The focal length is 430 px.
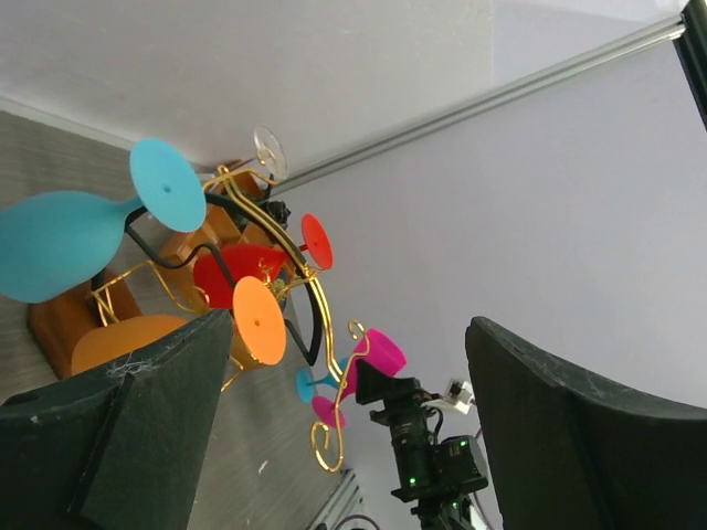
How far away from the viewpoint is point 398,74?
2.463ft

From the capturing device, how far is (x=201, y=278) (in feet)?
1.82

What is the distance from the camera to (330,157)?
3.394 ft

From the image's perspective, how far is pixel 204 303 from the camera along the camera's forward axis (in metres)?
0.55

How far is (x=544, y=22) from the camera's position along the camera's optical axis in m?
0.72

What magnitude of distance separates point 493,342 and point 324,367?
996 mm

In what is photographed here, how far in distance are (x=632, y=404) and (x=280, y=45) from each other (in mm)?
621

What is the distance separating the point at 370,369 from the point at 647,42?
854mm

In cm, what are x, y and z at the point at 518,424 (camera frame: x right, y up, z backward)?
(3.9, -3.7, -10.2)

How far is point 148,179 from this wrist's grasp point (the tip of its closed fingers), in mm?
230

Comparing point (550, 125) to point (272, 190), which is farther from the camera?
point (272, 190)

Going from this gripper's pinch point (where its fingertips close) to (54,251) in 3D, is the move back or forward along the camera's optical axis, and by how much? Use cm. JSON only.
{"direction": "forward", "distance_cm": 18.3}

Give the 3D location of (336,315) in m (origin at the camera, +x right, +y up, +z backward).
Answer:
(-0.043, -0.119, -1.068)

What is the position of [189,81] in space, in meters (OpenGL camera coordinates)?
(-0.229, 0.259, -0.599)

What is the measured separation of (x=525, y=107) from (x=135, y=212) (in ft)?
2.80

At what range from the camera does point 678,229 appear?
2.786 feet

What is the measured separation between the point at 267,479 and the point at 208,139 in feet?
2.00

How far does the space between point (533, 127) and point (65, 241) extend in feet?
2.96

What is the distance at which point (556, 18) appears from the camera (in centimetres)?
72.2

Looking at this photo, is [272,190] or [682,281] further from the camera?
[272,190]

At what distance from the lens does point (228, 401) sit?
70.8 cm

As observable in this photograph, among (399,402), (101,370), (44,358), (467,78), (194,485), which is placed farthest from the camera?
(467,78)

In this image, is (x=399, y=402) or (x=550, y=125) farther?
(x=550, y=125)

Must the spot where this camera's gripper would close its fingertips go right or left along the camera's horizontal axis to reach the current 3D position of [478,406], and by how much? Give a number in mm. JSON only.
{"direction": "right", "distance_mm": 40}

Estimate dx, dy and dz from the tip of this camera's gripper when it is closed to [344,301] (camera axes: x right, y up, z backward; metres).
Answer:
(-0.022, -0.068, -0.912)

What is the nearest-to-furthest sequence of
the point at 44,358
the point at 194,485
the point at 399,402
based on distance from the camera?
the point at 194,485 < the point at 44,358 < the point at 399,402

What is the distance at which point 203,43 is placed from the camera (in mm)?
534
